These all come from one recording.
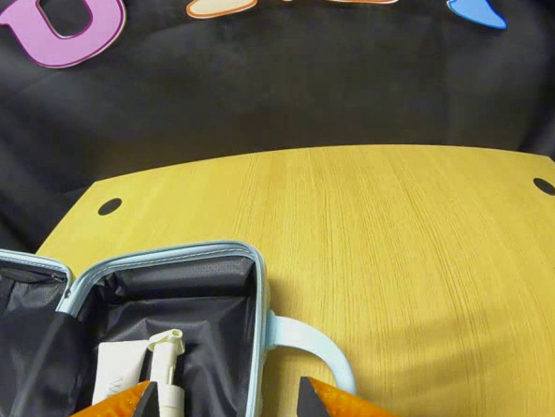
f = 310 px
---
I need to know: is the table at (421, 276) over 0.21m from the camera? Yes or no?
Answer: yes
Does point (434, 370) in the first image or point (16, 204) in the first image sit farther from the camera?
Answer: point (16, 204) in the first image
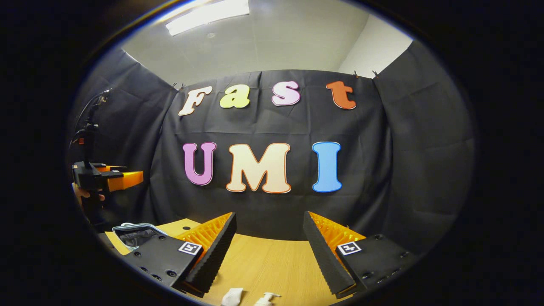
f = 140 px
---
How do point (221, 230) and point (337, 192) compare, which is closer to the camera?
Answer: point (221, 230)
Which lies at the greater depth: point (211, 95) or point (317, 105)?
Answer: point (211, 95)
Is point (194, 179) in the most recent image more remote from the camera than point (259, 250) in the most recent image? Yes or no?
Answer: yes
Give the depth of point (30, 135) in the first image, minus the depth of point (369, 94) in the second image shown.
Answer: -0.128m
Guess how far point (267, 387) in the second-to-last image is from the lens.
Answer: 0.226m
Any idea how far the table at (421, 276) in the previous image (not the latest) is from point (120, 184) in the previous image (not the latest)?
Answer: 0.675m
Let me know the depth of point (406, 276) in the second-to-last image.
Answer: 0.315m
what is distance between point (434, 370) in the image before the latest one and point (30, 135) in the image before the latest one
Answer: 1.023m
